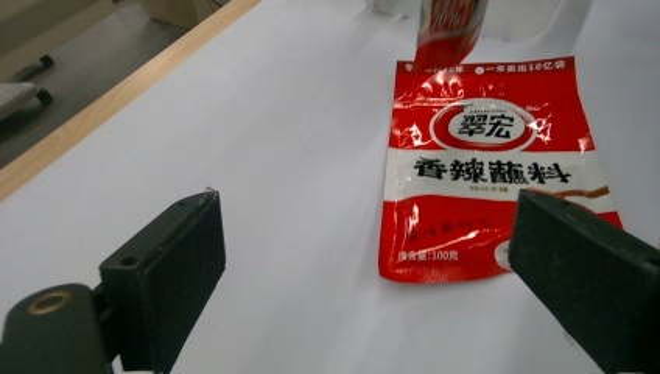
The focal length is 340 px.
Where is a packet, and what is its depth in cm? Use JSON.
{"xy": [491, 136], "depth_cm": 28.1}
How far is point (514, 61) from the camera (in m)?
0.336
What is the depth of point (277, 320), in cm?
22.6
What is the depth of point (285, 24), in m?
0.445
